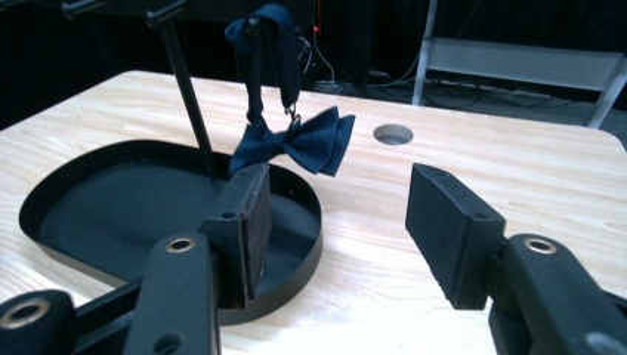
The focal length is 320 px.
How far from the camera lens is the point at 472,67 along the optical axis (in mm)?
1447

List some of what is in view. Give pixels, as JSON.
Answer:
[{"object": "dark blue bow tie", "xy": [296, 145]}]

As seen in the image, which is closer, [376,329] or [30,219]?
[376,329]

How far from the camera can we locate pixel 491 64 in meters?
1.402

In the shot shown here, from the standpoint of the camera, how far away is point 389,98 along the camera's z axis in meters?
1.818

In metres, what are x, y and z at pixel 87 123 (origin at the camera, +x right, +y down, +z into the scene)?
(-0.337, -0.081, 0.478)

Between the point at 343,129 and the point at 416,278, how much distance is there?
0.420 ft

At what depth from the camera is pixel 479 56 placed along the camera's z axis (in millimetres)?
1408

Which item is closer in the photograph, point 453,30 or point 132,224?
point 132,224

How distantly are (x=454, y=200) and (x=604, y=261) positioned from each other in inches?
10.55

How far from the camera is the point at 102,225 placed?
0.310 meters

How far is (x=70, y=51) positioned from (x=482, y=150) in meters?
1.242

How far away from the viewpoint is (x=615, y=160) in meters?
0.344

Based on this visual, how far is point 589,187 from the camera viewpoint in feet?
1.035

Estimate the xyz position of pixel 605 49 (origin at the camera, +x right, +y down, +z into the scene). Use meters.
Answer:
(1.393, -0.609, 1.523)

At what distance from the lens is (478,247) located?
7.3 cm

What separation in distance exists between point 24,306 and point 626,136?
205.6cm

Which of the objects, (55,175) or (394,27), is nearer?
(55,175)
